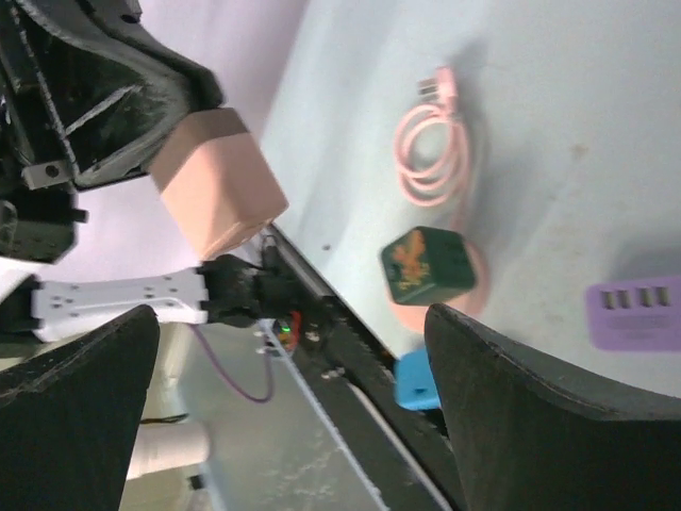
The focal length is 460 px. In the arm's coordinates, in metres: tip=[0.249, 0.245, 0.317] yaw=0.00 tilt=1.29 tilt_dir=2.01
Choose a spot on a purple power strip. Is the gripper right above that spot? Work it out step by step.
Purple power strip: at (653, 314)
Where the gripper would land: (635, 320)
Error right in the picture ≈ 0.011 m
Error up in the picture ≈ 0.004 m
Picture right, in the arm's axes = (cos(yaw), sin(yaw)) = (cos(0.00), sin(0.00)) = (1.000, 0.000)
Picture up, in the arm's axes = (-sin(yaw), cos(yaw)) = (0.000, 1.000)
Move = error right × picture right + error up × picture up = 0.011 × (1.000, 0.000) + 0.004 × (0.000, 1.000) = (0.011, 0.004) m
Goal = tip + move = (0.249, 0.245) + (0.011, 0.004) = (0.260, 0.249) m
Length of the move = √(0.011² + 0.004²) = 0.012 m
Lined up (within 0.02 m)? 0.012 < 0.02, so yes
